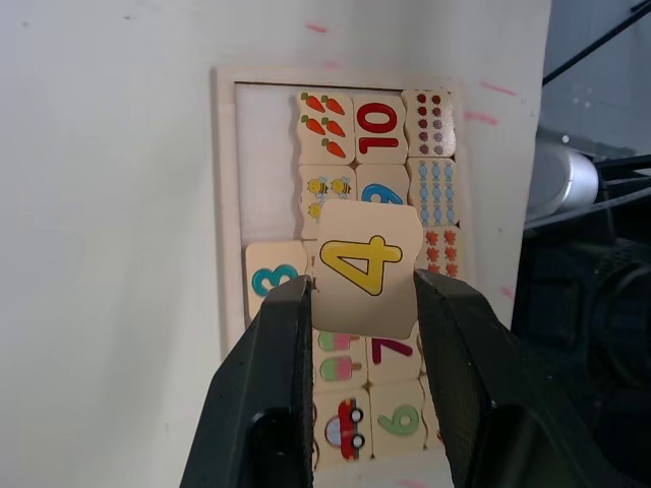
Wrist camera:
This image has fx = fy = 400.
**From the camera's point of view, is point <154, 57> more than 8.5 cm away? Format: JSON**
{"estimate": true}

